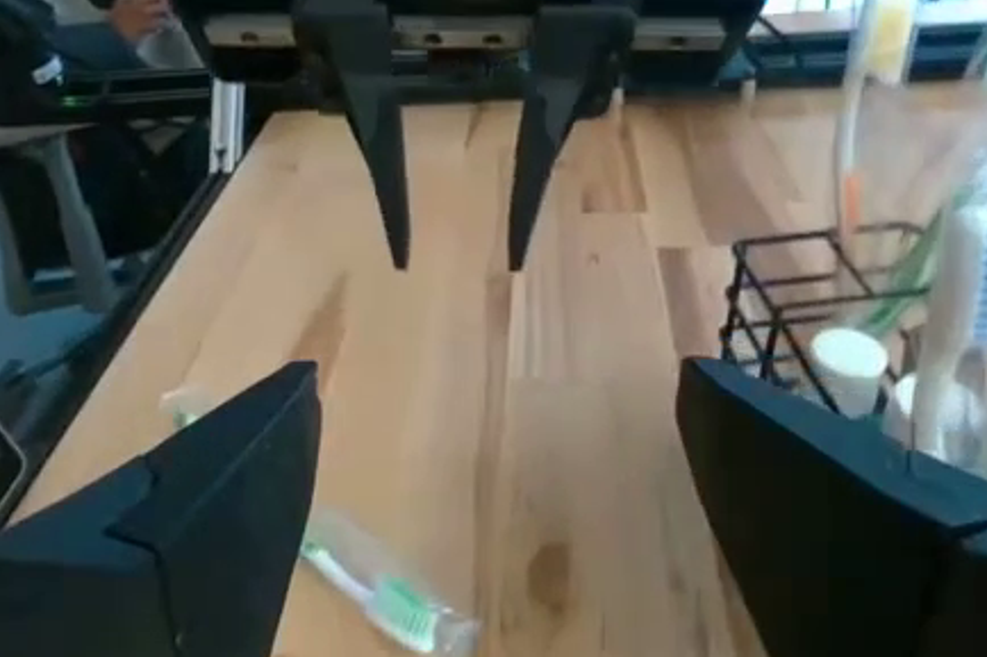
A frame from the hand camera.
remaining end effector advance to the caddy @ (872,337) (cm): 12
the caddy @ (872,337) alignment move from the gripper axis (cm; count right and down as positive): 13, 5
